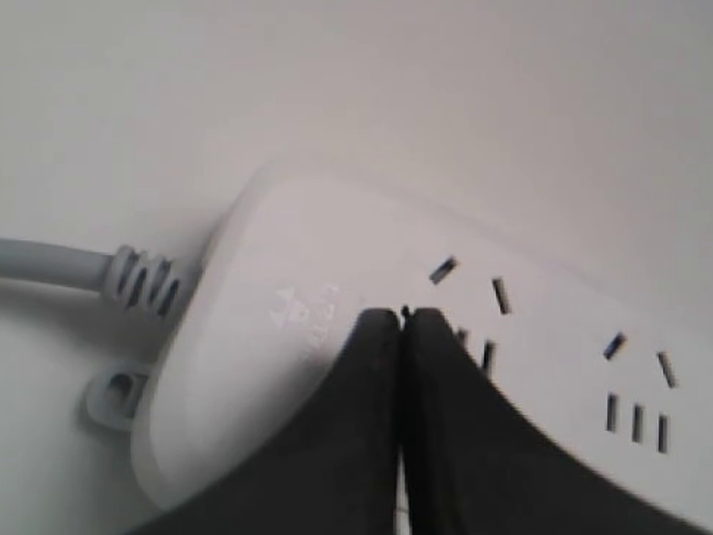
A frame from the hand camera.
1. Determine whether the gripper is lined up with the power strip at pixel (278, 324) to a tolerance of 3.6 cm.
yep
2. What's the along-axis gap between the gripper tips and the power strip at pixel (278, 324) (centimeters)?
approx. 1.4 cm
